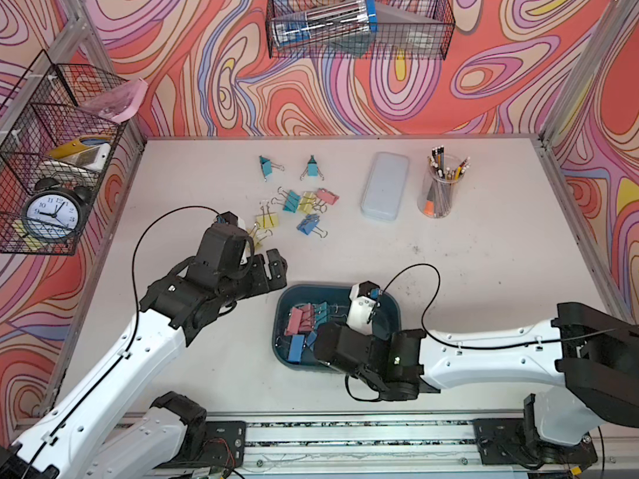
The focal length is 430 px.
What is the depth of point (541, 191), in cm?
111.6
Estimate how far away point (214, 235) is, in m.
0.594
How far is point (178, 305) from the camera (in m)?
0.539
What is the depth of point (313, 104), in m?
1.188
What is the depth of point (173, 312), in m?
0.524
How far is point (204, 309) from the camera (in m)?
0.543
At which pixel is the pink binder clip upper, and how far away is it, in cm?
(329, 198), 107.9 cm
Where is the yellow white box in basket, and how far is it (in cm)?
(93, 153), 75.3 cm
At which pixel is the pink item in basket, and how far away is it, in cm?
(118, 103), 78.6 cm
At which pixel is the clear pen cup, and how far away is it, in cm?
(443, 174), 93.2 cm
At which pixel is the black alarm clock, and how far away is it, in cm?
(52, 214), 68.6 cm
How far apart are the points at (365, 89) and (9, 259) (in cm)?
86.8
